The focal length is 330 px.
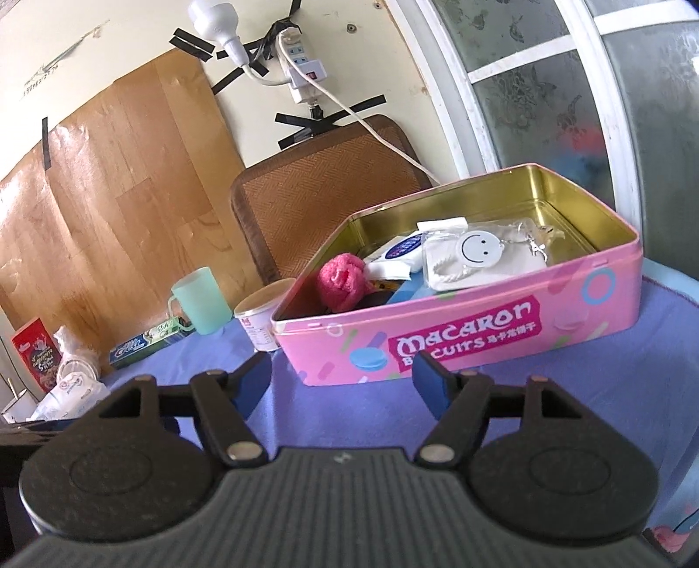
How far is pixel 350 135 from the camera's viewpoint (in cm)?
54.9

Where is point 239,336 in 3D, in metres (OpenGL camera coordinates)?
(-0.139, -0.075, -0.421)

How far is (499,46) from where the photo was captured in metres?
0.378

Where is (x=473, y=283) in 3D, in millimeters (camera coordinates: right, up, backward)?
(101, -2, -236)

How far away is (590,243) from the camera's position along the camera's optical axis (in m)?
0.250

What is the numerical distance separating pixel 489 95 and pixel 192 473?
2.116 feet

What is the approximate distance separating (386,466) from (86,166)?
70.8 centimetres

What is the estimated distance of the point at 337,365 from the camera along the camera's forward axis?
0.243 metres

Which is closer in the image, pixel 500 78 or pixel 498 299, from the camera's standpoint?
pixel 498 299

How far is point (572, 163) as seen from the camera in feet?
1.249

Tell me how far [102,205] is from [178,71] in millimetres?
298

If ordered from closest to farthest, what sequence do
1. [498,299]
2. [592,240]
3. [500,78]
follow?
1. [498,299]
2. [592,240]
3. [500,78]

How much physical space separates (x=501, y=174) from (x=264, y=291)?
35.6cm

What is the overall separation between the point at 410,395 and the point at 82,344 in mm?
619

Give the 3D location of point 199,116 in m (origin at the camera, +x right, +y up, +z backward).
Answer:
(-0.258, 0.298, -0.496)

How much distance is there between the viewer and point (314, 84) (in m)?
0.449

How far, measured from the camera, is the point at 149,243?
1.795 feet

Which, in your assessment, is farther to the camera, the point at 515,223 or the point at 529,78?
the point at 529,78

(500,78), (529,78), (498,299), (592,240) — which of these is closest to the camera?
(498,299)

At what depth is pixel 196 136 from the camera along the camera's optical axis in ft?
1.660

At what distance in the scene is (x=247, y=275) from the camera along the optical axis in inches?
23.60

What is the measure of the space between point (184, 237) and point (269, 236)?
6.66 inches
